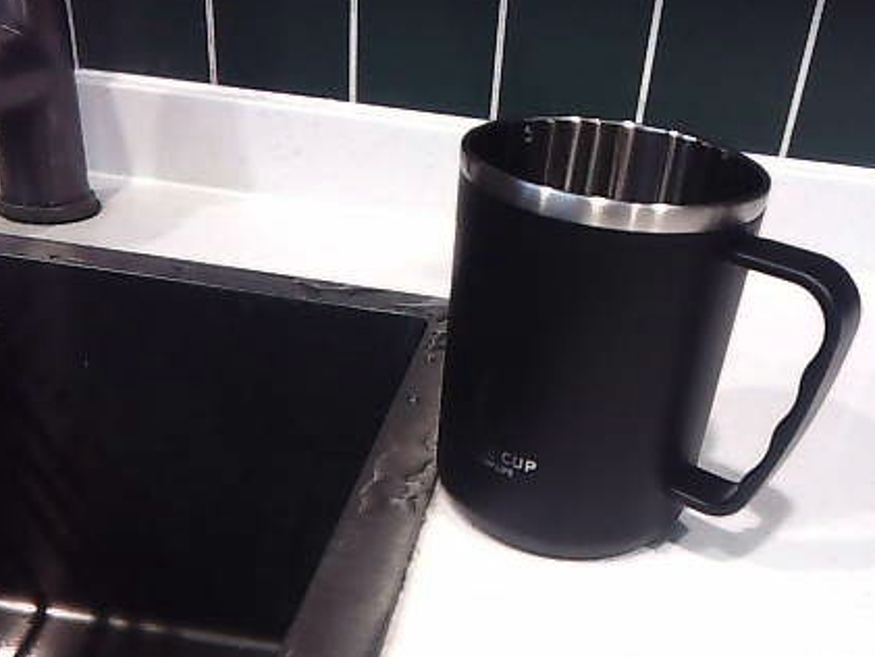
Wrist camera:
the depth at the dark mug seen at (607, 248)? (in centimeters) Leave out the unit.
23.0
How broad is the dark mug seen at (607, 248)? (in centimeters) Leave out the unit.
10.5
